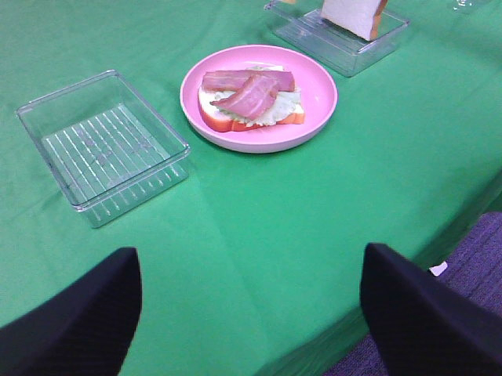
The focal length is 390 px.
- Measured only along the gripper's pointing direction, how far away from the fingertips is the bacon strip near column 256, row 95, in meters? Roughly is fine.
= 0.40
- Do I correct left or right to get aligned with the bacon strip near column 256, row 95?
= right
